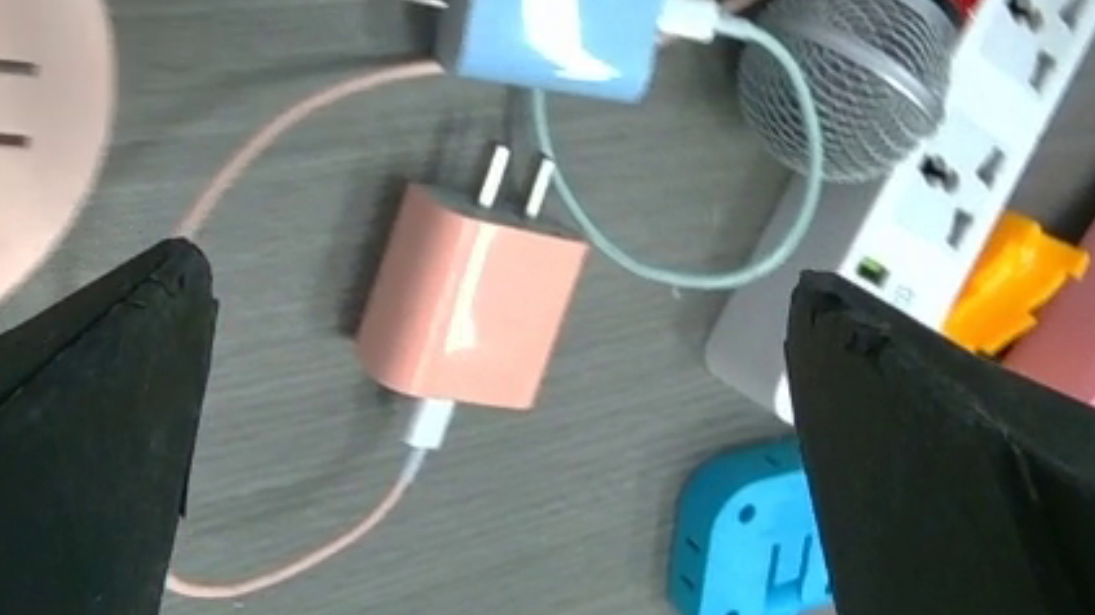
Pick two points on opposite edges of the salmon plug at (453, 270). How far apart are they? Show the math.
True size: about 4.3 cm
Edges: (388, 248), (567, 310)
Size in pixels = sqrt((567 - 388)^2 + (310 - 248)^2) = 189 px
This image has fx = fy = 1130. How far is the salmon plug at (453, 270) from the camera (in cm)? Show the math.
Depth = focal length * true size / size in pixels = 1130 * 4.3 / 189 = 25.7 cm
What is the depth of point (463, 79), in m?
0.261
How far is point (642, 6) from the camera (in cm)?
23.8
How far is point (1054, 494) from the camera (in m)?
0.076
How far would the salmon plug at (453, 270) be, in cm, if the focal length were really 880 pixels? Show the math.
Depth = focal length * true size / size in pixels = 880 * 4.3 / 189 = 20.0 cm
